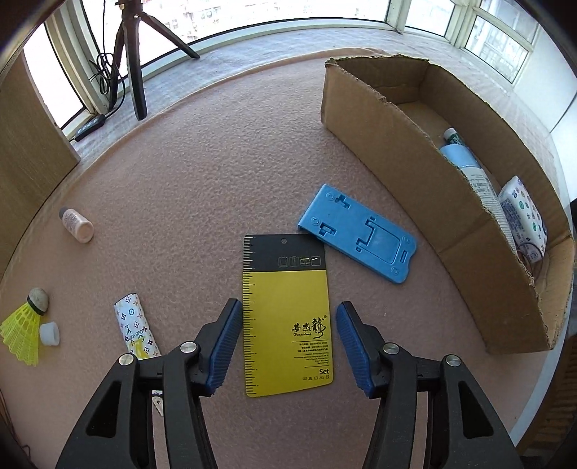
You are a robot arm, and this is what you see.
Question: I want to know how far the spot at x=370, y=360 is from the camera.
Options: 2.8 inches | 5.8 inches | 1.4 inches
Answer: 2.8 inches

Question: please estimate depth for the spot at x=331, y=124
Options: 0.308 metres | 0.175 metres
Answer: 0.175 metres

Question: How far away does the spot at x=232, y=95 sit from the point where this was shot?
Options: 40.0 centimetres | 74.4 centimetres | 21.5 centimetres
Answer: 21.5 centimetres

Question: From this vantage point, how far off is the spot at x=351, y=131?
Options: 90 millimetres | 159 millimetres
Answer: 159 millimetres

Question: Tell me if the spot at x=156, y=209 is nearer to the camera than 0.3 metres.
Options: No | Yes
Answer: Yes

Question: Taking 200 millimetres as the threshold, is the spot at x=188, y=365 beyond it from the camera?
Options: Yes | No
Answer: No

